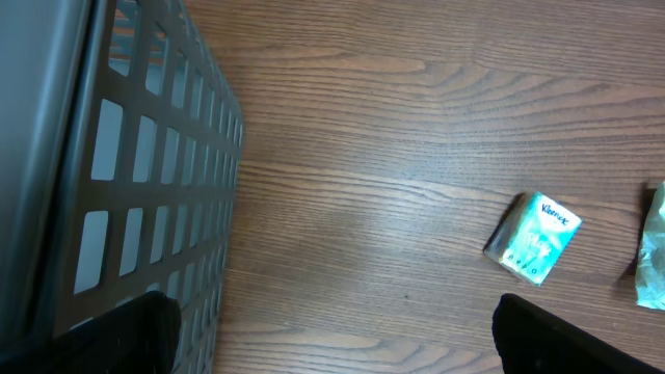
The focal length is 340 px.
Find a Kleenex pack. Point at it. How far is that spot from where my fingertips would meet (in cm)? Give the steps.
Where the fingertips would meet: at (330, 307), depth ≈ 9.5 cm
Kleenex pack: at (534, 234), depth ≈ 30.6 cm
Ahead = object depth - fingertip depth = 30.6 - 9.5 = 21.1 cm
Right of the fingertips ≈ 18.5 cm
Down from the fingertips ≈ 0.9 cm
Total distance = √(ahead² + right² + down²) = √(21.1² + 18.5² + 0.9²) = 28.1 cm
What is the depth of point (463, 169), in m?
0.338
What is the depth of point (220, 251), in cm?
29.2
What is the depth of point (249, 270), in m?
0.341
